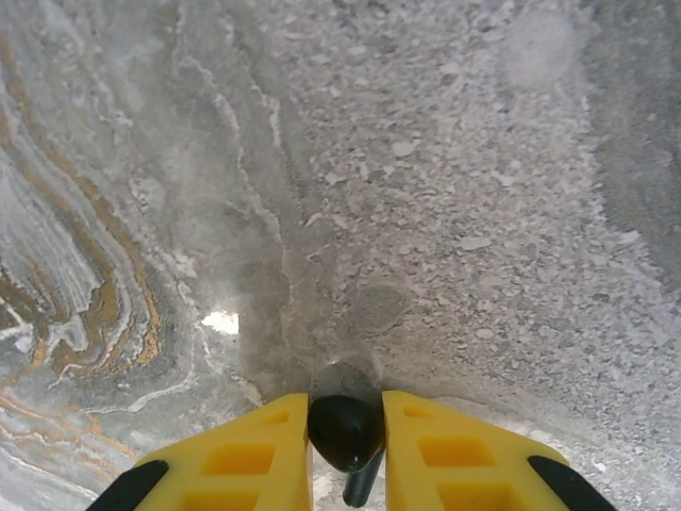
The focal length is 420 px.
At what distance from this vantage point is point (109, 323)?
0.089 meters

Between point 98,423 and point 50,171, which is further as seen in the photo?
point 98,423

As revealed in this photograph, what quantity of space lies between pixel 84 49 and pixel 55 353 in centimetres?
6.4

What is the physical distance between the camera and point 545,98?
7.1 cm

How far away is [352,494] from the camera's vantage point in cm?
9.8

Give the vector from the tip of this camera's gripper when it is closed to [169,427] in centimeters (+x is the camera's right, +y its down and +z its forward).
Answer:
(-4.2, 0.6, 0.5)

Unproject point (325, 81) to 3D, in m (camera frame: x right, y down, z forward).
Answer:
(-0.003, -0.030, 0.071)

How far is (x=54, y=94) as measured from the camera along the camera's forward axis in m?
0.073

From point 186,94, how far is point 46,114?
2.6cm

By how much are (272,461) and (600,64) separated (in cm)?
8.4

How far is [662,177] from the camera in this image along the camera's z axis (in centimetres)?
7.5

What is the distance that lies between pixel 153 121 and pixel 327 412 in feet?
0.218

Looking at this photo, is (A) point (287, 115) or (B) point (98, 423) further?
(B) point (98, 423)

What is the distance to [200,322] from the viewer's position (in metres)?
0.088

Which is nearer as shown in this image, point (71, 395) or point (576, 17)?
point (576, 17)

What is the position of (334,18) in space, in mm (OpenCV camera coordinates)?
(-1, -39, 68)

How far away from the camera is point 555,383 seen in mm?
91

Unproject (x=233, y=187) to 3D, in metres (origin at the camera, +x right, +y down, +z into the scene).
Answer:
(-0.020, -0.013, 0.078)

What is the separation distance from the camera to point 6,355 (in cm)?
9.3

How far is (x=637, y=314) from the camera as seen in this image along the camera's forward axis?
8.5 centimetres

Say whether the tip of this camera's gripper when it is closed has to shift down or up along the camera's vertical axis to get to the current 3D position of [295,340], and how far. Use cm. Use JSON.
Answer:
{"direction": "up", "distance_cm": 1.7}

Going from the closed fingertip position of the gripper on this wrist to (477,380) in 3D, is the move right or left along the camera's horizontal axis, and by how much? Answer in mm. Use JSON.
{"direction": "right", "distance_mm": 29}

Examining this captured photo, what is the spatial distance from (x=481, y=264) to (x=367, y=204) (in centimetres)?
2.6

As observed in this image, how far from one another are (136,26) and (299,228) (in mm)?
44

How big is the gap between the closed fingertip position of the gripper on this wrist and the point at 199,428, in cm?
3.6
